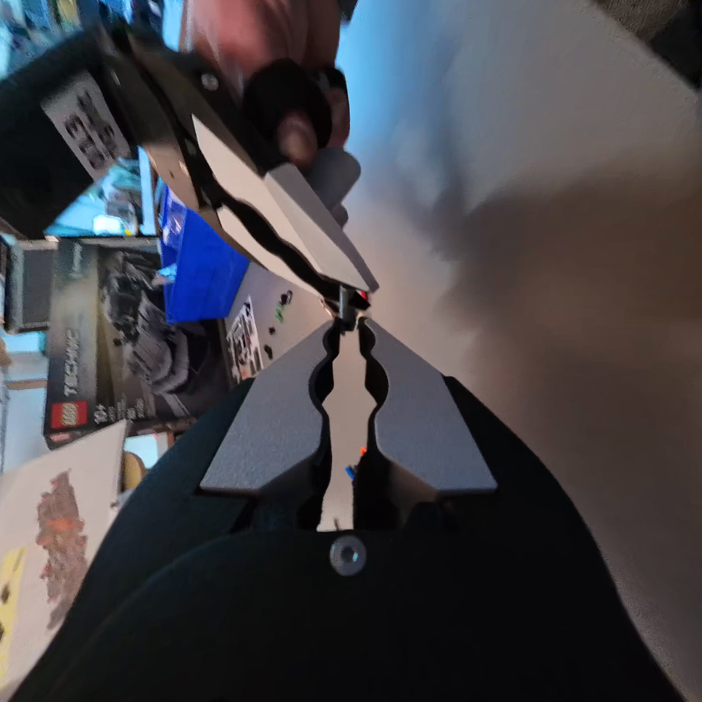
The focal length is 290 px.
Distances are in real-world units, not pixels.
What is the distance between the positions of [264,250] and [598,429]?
0.595ft

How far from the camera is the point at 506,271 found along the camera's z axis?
160 mm

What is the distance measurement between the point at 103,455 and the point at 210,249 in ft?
1.009

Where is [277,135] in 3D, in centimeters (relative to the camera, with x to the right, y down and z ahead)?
(-3.1, -9.2, 12.5)

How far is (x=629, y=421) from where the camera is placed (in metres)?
0.123

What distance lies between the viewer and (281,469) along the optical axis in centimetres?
6.7

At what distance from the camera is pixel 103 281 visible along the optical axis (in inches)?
21.99

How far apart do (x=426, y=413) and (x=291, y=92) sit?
0.140 metres

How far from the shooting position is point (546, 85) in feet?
0.470

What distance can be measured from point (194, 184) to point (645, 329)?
218 millimetres

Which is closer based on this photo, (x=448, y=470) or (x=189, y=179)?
(x=448, y=470)

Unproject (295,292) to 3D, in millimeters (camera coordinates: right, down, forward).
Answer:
(-66, -70, 354)

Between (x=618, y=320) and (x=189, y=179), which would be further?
(x=189, y=179)

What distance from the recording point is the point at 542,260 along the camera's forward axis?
0.481 ft

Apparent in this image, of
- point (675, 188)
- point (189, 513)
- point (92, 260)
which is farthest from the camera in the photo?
point (92, 260)

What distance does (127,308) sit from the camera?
55.7cm

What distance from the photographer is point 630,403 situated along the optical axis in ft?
0.401
